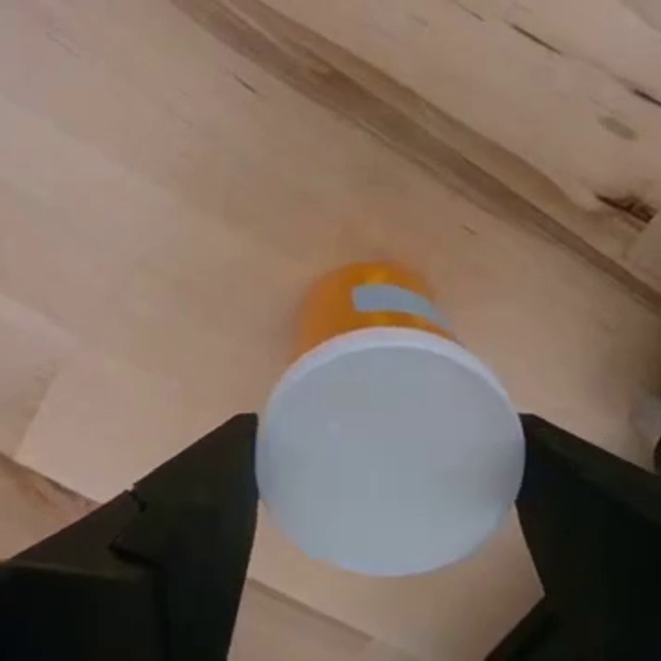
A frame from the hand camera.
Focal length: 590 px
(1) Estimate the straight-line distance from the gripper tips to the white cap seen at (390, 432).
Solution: 17 millimeters
